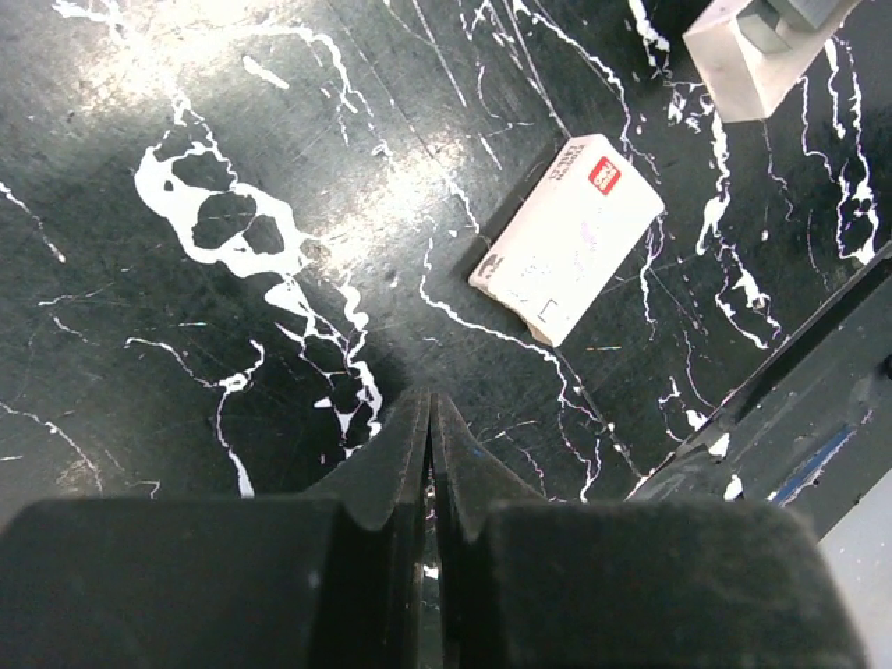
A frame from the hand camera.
width of the closed white box? No need to be exact. Spell it out. three centimetres
What size is the closed white box along its longest edge? No need to be exact. Spell it out. five centimetres
Find the depth of the closed white box. No need to be exact. Spell it out. fifteen centimetres
